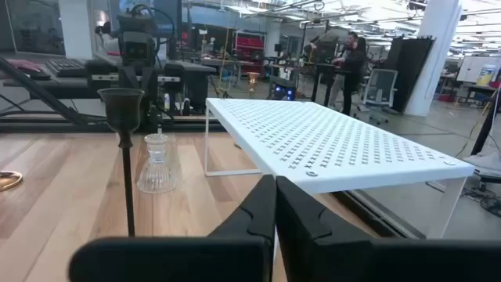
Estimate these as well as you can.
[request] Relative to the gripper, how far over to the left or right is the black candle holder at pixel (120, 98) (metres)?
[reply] 0.103 m left
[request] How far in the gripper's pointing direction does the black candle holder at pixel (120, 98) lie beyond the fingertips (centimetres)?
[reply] 8.3 cm
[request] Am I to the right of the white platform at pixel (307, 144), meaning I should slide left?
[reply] no
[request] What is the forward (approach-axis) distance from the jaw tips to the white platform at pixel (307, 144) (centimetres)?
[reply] 16.5 cm
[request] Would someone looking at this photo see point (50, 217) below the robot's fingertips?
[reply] yes
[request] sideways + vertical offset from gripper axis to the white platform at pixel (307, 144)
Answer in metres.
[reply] 0.050 m right, 0.044 m down
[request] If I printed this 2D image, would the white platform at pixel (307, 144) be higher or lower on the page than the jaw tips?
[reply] higher
